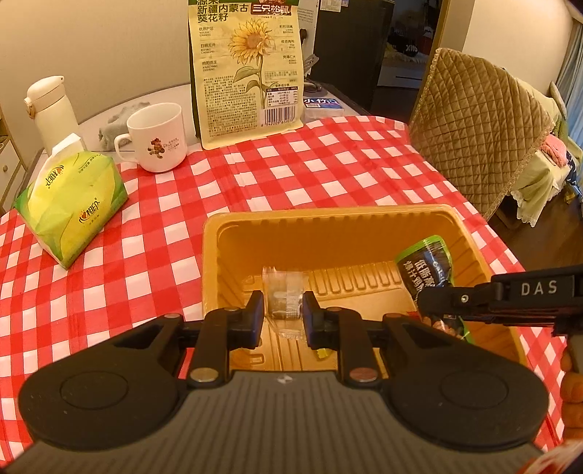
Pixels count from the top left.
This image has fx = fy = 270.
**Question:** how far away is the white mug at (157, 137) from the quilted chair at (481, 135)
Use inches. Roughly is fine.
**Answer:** I'd say 32 inches.

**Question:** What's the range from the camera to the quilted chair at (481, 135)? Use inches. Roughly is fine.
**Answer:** Approximately 24 inches.

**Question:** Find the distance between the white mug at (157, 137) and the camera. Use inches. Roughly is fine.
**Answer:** The depth is 13 inches.

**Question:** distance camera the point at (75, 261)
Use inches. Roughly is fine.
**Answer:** 10 inches, roughly.

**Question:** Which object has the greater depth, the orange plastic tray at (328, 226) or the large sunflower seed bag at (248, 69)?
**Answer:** That would be the large sunflower seed bag.

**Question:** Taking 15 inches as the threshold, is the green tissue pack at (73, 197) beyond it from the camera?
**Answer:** nope

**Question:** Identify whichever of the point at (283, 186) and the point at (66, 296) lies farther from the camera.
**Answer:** The point at (283, 186), I'd say.

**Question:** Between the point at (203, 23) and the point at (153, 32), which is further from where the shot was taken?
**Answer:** I think the point at (153, 32).

